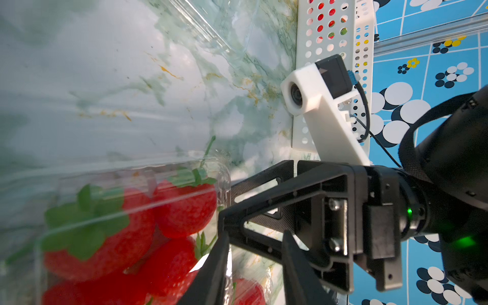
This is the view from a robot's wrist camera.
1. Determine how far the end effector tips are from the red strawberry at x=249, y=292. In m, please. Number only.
0.099
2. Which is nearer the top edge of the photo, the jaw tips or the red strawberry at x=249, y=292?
the jaw tips
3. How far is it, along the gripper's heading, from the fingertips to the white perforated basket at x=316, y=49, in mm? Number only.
210
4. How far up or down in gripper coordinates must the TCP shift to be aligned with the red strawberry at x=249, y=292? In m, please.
down by 0.097
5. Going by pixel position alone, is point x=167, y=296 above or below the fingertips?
below
